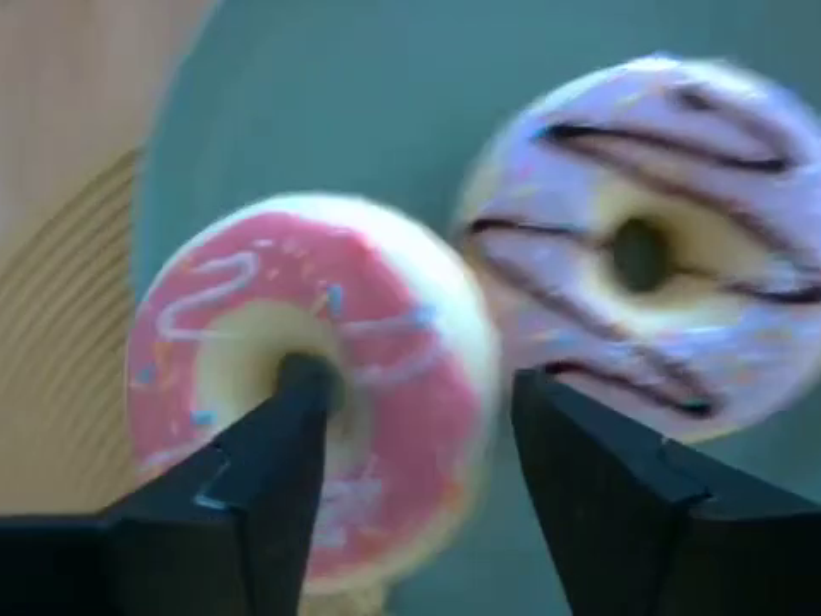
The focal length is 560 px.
Query: In the image from the wrist camera, what shift lines the gripper up on the white-purple donut seen at column 674, row 240, in cm? A rough figure will do.
Result: 5 right; 3 up
Query: Do we move right or left to line up with the pink donut seen at column 305, row 370?
Result: left
Query: What is the distance between the camera and the pink donut seen at column 305, row 370, in cm? A rough figure will do. Digits only.
Result: 11
Query: Depth of the white-purple donut seen at column 674, row 240 from the viewer, in cm? A rough figure will do. Digits only.
Result: 12
